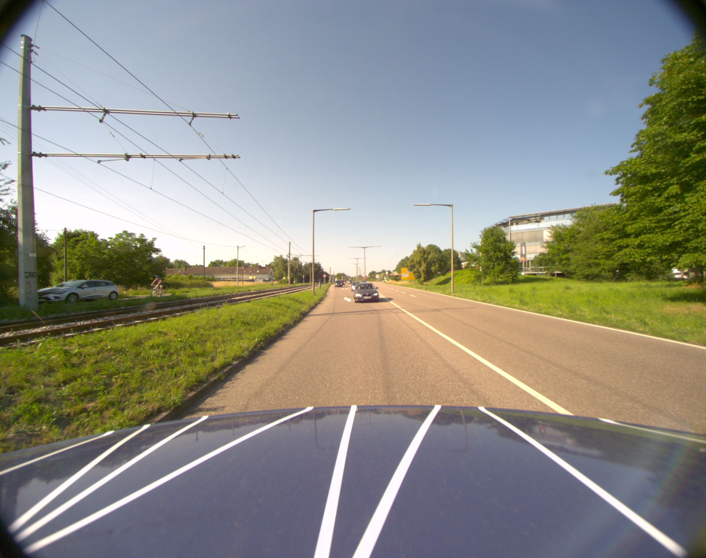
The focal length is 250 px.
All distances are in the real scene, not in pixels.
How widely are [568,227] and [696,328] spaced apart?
47018mm

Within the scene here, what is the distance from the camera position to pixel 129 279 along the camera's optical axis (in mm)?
33766

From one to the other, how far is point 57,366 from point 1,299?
59.1 feet

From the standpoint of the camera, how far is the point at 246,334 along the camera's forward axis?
22.1 feet

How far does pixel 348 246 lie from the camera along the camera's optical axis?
2110 inches

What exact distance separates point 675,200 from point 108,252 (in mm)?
50475

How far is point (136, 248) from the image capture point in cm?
3314

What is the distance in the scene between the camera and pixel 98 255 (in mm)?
30538

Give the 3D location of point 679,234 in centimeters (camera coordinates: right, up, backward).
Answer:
(1062, 153, -810)

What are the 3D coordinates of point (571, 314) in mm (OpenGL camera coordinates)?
(8423, -1245, -9602)

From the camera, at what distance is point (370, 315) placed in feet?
39.7

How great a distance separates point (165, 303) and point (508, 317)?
1830 cm

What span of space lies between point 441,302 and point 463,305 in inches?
86.5

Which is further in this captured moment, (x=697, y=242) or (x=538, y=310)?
(x=538, y=310)

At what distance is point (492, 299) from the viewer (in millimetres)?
16111

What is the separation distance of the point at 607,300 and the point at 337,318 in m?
13.3

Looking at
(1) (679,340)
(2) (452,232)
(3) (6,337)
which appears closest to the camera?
(1) (679,340)

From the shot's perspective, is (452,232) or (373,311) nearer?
(373,311)

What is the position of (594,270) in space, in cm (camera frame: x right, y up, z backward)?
(3292, 160, -3396)

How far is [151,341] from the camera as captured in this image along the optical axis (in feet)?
15.6

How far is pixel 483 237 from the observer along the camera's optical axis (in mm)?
42371

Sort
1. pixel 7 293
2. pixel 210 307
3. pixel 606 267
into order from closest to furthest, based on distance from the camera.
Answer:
pixel 210 307, pixel 7 293, pixel 606 267
